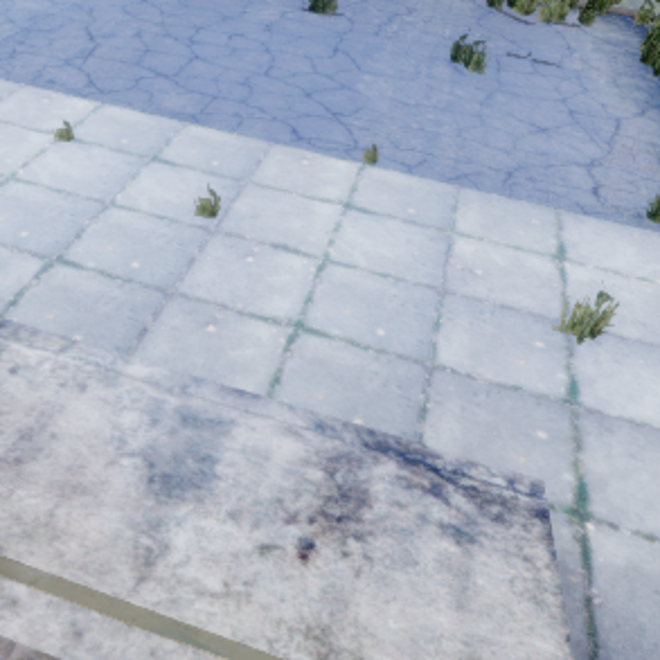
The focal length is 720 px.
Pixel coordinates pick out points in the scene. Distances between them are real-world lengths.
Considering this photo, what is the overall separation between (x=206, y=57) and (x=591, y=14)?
7.62 meters

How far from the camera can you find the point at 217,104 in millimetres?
8344

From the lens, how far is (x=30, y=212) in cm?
591

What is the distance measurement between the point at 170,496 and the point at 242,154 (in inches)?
183

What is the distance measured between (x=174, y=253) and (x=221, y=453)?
2.29m

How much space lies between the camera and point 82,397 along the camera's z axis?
167 inches

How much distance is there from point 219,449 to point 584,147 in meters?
6.76

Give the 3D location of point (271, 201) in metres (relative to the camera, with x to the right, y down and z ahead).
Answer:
(-0.60, -1.22, 6.79)

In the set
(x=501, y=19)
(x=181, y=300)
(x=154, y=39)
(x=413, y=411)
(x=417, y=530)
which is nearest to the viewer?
(x=417, y=530)

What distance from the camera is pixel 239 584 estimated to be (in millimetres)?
3297

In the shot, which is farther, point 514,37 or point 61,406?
point 514,37

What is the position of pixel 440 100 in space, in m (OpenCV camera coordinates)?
(1.34, -2.97, 9.59)

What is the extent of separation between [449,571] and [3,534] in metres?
2.19

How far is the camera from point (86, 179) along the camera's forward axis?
6.51m

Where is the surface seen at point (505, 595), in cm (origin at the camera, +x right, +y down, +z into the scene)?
(82, 130, 370)

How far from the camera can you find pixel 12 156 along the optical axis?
659 centimetres

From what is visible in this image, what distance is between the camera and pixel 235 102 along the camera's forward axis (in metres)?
8.48

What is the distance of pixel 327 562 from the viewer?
358cm

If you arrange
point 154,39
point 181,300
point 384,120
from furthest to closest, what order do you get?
point 154,39, point 384,120, point 181,300

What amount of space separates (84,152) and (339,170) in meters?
2.60

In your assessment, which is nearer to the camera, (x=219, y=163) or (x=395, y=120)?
(x=219, y=163)

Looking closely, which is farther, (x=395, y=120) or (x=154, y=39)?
(x=154, y=39)

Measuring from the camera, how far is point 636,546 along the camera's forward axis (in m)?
4.44
